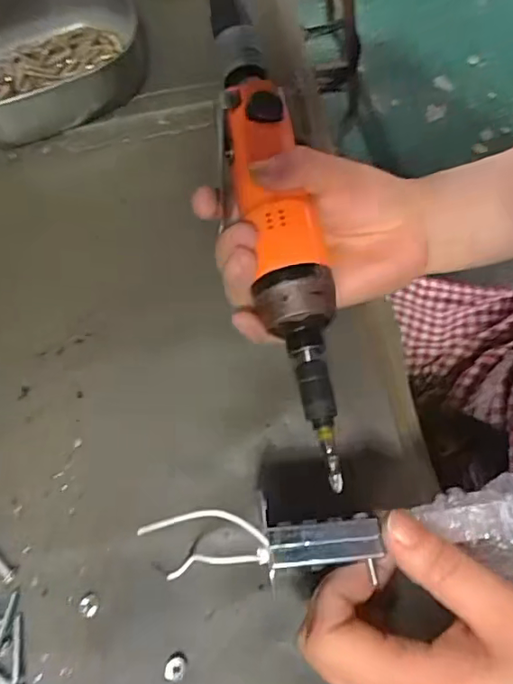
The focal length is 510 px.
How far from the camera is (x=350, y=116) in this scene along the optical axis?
4.432 ft

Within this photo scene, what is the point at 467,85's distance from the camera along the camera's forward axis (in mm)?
1397

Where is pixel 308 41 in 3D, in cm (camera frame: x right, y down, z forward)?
(12.8, -73.7, 126.2)

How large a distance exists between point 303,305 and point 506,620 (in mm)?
141

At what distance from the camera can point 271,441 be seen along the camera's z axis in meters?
0.283

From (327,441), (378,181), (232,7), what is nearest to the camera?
(327,441)

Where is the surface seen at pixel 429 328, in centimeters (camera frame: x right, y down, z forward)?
(14.8, -1.2, 44.7)

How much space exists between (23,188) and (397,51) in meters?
1.438

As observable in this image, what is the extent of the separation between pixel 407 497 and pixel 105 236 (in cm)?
24.8

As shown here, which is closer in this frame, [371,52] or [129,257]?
[129,257]

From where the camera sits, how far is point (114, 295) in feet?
1.075

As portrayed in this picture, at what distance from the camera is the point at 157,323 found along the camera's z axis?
0.320m

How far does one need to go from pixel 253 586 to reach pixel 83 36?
420 mm

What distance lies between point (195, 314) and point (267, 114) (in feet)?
0.403

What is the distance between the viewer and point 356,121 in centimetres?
135.8

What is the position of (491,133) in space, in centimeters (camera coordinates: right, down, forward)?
(60.5, -53.7, 134.2)

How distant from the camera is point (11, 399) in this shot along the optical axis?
0.298 metres

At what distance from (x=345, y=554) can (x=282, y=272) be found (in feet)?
0.403

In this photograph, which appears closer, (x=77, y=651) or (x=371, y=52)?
(x=77, y=651)

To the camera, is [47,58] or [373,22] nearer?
[47,58]

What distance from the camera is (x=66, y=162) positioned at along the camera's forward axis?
366 millimetres

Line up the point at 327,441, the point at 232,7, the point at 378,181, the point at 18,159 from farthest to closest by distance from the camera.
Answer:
the point at 18,159 → the point at 232,7 → the point at 378,181 → the point at 327,441

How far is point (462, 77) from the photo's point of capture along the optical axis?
1405 mm
